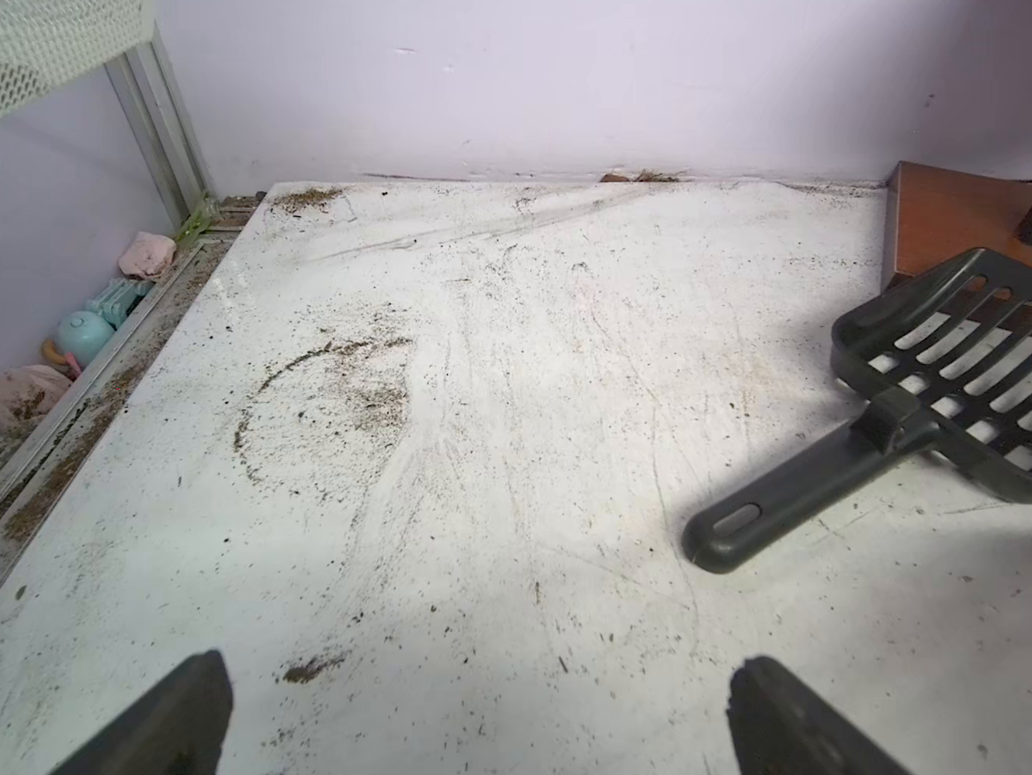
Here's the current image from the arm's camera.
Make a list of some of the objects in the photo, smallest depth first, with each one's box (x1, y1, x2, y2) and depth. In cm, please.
teal toy: [54, 311, 115, 367]; 31.4 cm
teal toy: [85, 278, 154, 328]; 34.1 cm
pink cloth: [118, 232, 175, 280]; 37.1 cm

